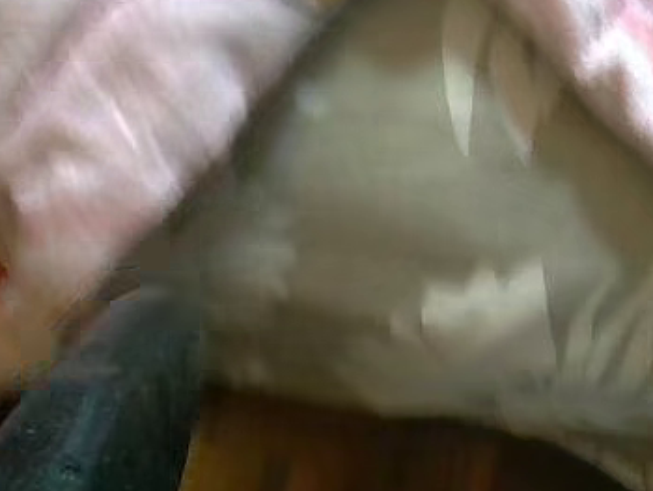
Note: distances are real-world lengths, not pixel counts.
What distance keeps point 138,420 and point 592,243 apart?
6.30 inches

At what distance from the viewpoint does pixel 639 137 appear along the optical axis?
193 mm

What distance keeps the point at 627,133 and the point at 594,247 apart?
3.1 centimetres

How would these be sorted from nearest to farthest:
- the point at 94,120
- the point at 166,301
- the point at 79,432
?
1. the point at 79,432
2. the point at 166,301
3. the point at 94,120

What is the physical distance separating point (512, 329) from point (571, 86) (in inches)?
2.69

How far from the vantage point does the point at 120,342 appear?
0.082 m

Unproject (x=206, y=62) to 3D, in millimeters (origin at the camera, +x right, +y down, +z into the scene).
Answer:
(-27, -41, 179)

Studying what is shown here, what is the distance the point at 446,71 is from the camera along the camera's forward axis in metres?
0.208

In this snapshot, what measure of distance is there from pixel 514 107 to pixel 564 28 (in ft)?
0.079

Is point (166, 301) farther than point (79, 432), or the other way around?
point (166, 301)

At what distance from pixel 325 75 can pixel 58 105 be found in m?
0.068

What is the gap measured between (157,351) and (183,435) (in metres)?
0.014

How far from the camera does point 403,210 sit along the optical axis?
20.9 cm

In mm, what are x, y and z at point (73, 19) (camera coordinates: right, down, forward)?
(-56, -50, 177)

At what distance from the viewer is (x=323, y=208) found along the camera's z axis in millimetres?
212

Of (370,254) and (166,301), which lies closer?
(166,301)

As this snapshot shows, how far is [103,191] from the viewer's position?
0.572 ft

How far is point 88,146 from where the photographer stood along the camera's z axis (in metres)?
0.175

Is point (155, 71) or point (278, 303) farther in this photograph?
point (278, 303)

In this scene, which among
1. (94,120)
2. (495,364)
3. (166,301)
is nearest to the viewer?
(166,301)

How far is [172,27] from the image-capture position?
0.585 feet

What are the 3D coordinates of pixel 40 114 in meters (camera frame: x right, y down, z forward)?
(-0.064, -0.029, 0.177)

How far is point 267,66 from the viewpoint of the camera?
18.3cm
